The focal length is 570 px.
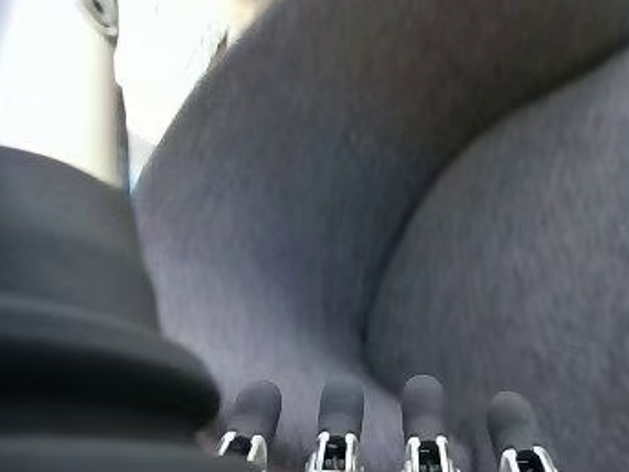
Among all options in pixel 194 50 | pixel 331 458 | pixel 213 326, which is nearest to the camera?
pixel 331 458

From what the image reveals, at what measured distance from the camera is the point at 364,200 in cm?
85.8

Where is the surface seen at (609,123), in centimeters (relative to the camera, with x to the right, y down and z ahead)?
(28.9, -10.9, 55.1)

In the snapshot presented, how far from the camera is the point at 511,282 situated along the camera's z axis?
0.550 meters

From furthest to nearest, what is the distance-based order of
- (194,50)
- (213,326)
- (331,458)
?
(194,50) → (213,326) → (331,458)

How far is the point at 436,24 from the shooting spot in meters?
0.728

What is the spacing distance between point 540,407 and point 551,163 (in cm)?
27.6

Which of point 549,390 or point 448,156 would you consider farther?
point 448,156

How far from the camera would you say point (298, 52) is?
2.728 ft

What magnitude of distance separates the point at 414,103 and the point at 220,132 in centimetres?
28.2

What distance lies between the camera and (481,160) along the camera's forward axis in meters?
0.744

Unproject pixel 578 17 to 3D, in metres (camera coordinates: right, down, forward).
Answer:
(0.288, -0.236, 0.628)

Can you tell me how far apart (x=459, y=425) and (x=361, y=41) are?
52.1 cm

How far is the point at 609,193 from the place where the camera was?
0.498m

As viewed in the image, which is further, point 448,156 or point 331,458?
point 448,156

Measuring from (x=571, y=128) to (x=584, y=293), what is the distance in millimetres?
218

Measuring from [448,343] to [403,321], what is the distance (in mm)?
124

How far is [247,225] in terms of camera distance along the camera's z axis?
815 mm

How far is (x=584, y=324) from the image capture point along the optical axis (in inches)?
17.46

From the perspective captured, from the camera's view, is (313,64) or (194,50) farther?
(194,50)

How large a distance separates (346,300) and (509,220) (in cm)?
28.5

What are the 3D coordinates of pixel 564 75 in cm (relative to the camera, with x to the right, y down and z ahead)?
(29.7, -18.9, 67.8)

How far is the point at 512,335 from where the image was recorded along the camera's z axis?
509 millimetres
